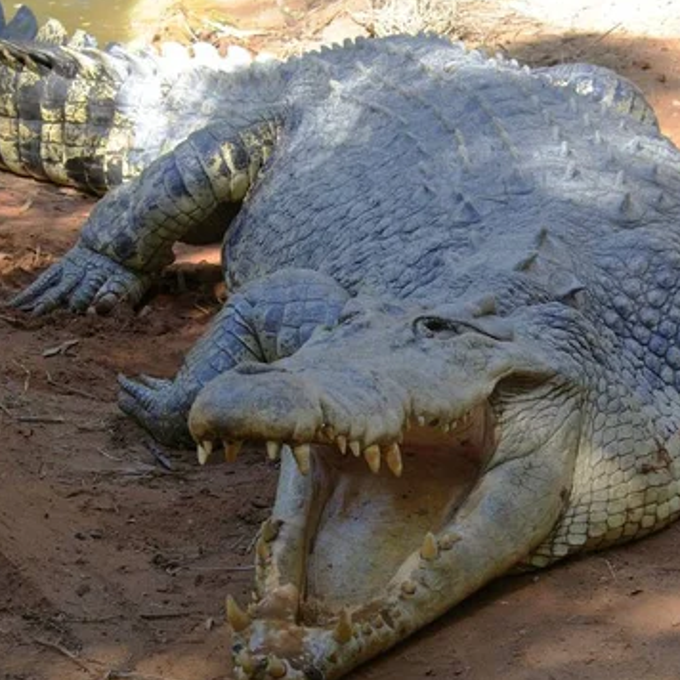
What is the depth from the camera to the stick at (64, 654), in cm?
353.0
